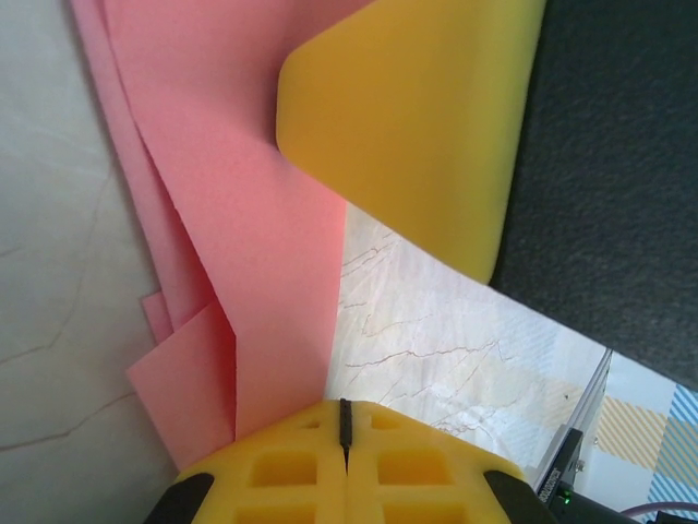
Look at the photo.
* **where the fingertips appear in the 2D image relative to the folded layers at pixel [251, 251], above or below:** below
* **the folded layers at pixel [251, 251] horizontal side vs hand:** left
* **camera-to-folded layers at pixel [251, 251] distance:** 6.8 centimetres
